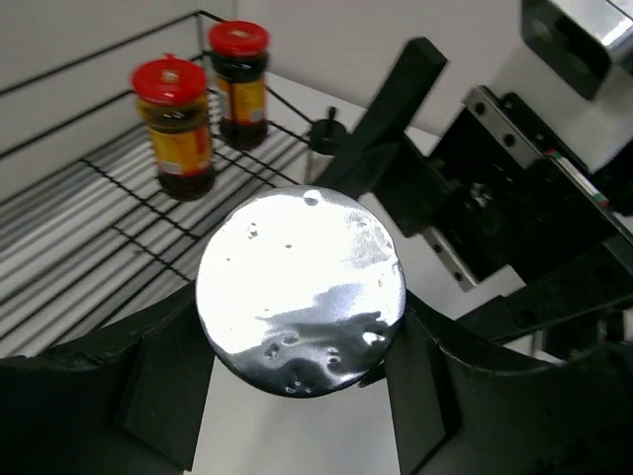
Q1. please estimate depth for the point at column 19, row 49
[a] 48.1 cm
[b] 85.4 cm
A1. a

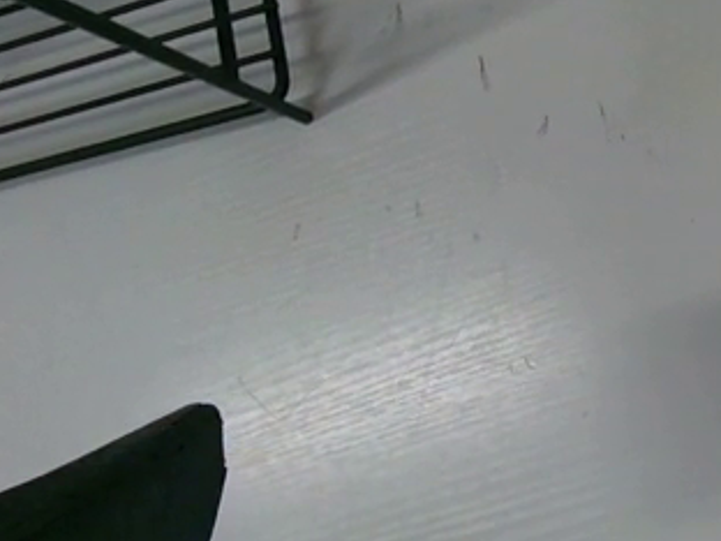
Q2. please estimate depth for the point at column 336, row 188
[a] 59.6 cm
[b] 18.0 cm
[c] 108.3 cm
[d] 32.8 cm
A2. d

